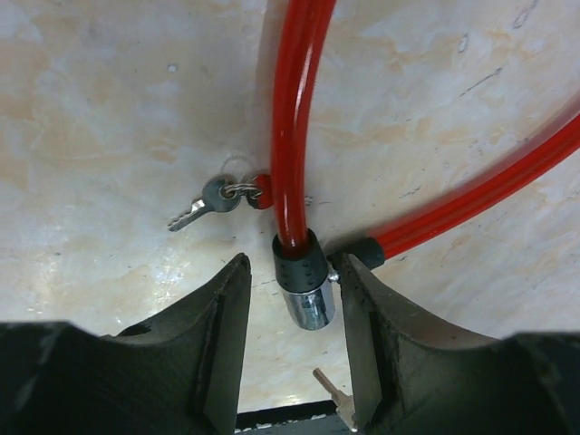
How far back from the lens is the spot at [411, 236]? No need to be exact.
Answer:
0.18 m
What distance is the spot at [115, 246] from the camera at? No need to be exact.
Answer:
0.14 m
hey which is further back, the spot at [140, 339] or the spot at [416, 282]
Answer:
the spot at [416, 282]
